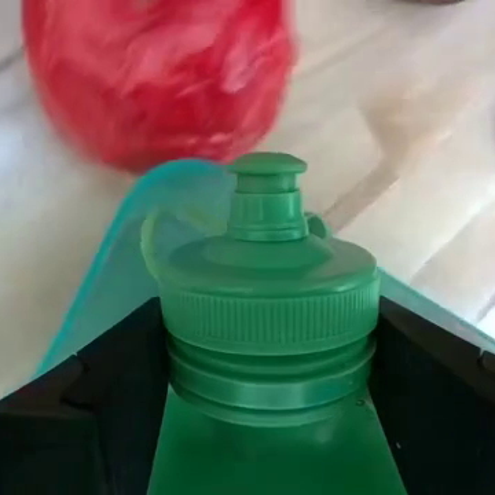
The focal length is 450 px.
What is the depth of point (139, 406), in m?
0.077
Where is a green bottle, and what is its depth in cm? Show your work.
Position in the image: (271, 431)
Endpoints: (167, 324), (374, 324)
Size in pixels = 374 - 167 = 207 px
Actual size ~ 3.9 cm
Distance from the camera = focal length * actual size / size in pixels = 450 * 3.9 / 207 = 8.5 cm
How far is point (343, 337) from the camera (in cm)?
8.0
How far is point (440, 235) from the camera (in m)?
0.224
